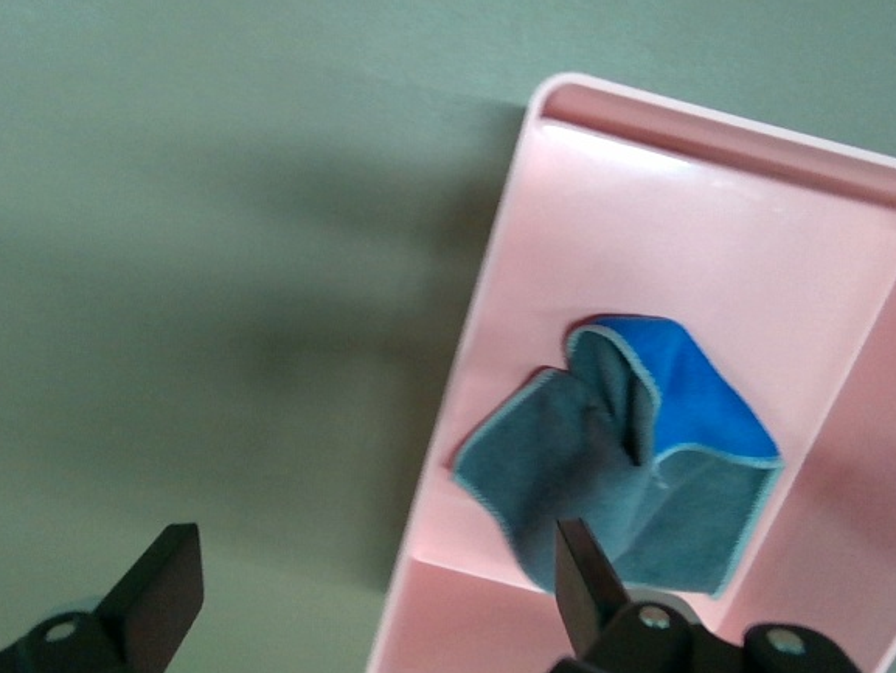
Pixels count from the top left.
Is the cloth's width under 7.5 centimetres? (yes/no) No.
Looking at this photo, what's the depth of the cloth? Answer in cm. A rough figure will do. Its depth is about 32 centimetres.
How far is the cloth seen at (x=618, y=456) from the pink bin seen at (x=789, y=232)? Answer in cm. A rough figure will do. Somewhere around 16 centimetres.
